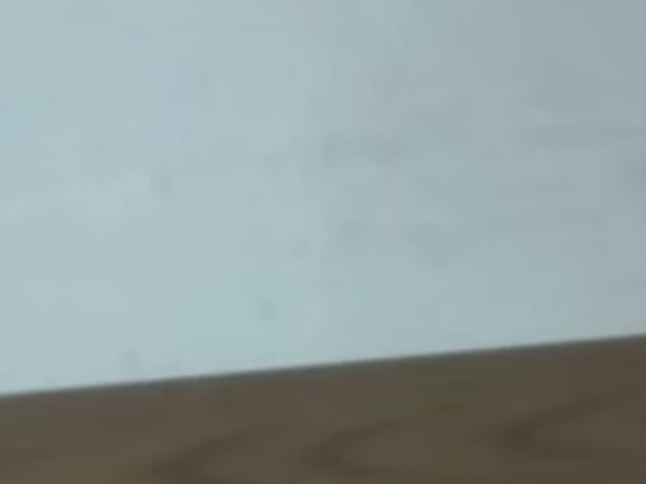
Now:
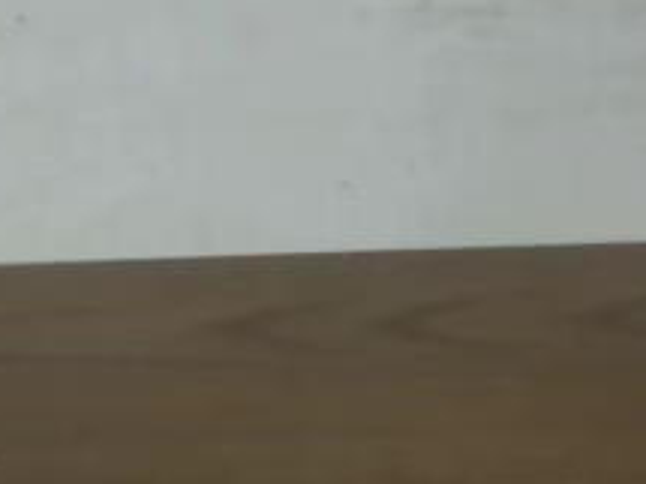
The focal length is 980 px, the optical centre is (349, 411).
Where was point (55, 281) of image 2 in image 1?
out of view
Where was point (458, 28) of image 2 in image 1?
[365, 164]
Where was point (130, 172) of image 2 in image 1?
[58, 308]
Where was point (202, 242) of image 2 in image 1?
[132, 367]
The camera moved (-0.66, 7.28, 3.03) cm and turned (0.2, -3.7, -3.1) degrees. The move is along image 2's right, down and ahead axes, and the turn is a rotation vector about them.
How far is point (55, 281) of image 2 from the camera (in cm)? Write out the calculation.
Match in image 1: out of view, so can't triangulate
Depth by eye ≈ 56.9 cm
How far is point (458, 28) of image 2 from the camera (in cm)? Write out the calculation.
Match in image 1: (365, 164)
Lens distortion: small
Corrected for the turn = (365, 164) rotated by (-0.2, 3.7, 3.1) degrees = (442, 170)
Shift in y = 170 - 28 = 142 px
Pixels from centre = 170 - 411 = -241 px
Depth = (focal length · move down - pixels from centre · move ahead) / shift = (980 · 7.28 - (-241) · 3.03) / 142 = (7134.4 - (-730.23)) / 142 = 7864.63 / 142 = 55.4 cm
